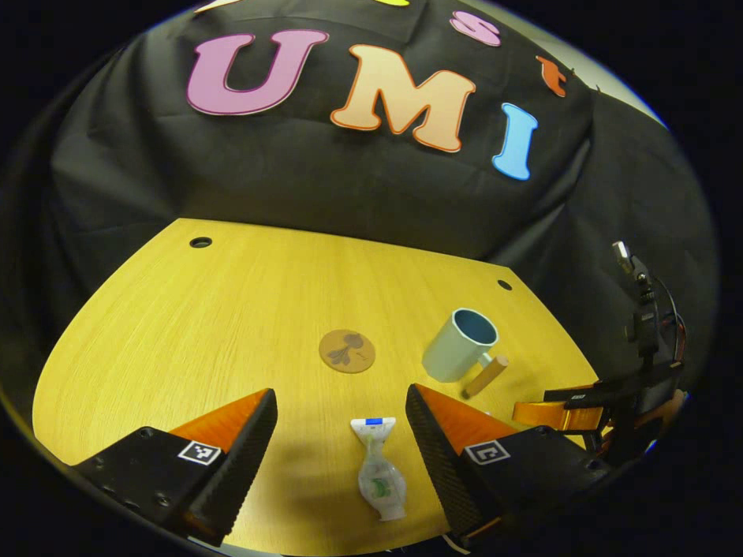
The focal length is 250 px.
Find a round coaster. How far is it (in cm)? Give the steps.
Pixel: (347, 350)
Opposite edges: (319, 351), (375, 351)
Size in the image = 375 - 319 = 56 px
Physical size ≈ 8.2 cm
Distance = focal length × physical size / size in the image = 250 × 8.2 / 56 = 36.6 cm
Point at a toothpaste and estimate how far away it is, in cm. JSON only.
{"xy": [377, 472], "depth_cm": 19.2}
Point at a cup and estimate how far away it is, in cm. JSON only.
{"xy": [461, 344], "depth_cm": 28.4}
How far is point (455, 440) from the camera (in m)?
0.079
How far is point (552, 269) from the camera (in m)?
0.722
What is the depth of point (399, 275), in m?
0.567
